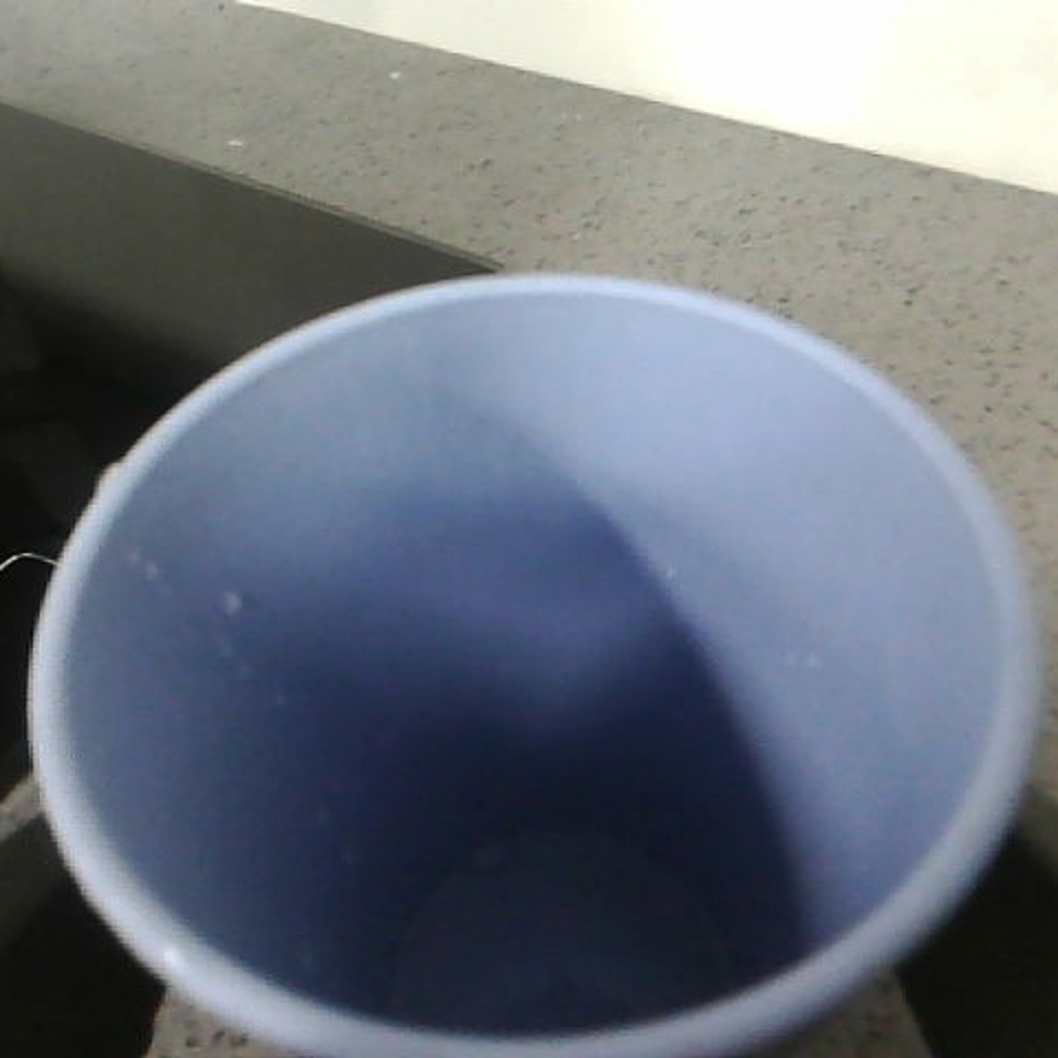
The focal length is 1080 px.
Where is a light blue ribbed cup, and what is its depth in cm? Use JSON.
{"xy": [534, 666], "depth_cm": 14.1}
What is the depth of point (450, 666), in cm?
13.6
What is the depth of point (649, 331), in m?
0.107
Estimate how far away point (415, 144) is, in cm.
35.6
